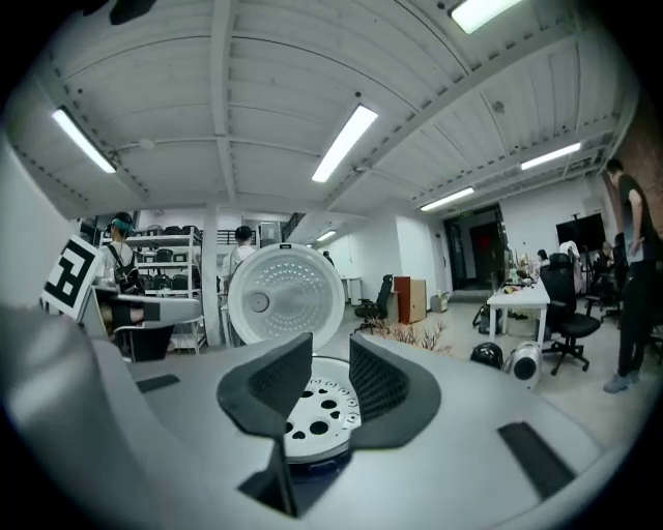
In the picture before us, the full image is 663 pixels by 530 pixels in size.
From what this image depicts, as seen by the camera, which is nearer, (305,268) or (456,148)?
(305,268)

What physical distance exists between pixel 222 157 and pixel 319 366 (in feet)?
7.916

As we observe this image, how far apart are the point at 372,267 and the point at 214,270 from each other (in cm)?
339.9

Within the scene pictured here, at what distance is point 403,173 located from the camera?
97.71 inches

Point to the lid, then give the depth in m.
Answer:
(284, 296), 0.350 m

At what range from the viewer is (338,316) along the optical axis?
37.0cm

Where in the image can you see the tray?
(316, 404)

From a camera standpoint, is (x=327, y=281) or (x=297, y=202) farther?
(x=297, y=202)

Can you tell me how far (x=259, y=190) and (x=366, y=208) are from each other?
2576 millimetres

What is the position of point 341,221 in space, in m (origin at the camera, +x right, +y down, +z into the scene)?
(0.333, -1.186, 4.740)

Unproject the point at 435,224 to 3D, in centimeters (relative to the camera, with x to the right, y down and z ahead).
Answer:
(299.8, -100.9, 393.4)

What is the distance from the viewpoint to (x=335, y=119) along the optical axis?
4.700 ft

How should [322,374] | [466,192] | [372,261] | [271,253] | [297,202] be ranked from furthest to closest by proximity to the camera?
[372,261] → [297,202] → [466,192] → [271,253] → [322,374]

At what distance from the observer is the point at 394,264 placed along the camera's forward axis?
3.261m

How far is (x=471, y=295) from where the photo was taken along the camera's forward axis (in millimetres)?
3431

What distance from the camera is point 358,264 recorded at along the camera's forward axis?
424.9cm

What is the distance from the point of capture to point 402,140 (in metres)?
1.541

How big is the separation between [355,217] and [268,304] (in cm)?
383.5

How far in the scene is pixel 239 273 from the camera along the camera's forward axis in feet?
1.036
